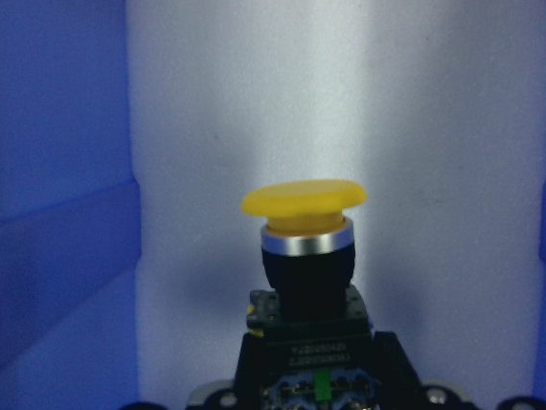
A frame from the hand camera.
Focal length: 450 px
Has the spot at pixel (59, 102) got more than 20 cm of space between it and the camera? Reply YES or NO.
NO

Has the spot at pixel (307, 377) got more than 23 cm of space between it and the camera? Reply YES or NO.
NO

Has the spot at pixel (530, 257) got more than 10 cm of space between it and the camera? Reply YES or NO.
YES

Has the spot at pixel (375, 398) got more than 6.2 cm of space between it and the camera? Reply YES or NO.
YES

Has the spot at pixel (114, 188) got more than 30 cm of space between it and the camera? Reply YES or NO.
NO

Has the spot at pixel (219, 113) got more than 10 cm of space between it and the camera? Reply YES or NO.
YES

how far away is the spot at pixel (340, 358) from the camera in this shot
approx. 13.5 cm

